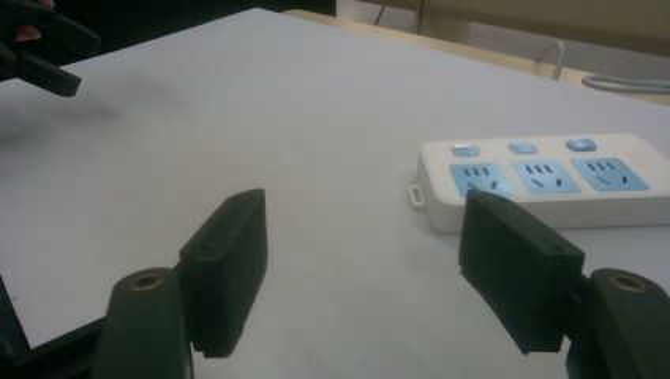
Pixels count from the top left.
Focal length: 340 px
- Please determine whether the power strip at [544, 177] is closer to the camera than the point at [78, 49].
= yes
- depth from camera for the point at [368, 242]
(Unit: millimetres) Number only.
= 229
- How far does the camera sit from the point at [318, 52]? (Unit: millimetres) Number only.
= 477
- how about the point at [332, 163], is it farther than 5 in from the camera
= yes
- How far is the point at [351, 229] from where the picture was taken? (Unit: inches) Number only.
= 9.4
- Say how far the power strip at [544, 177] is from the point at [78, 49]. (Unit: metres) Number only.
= 0.457
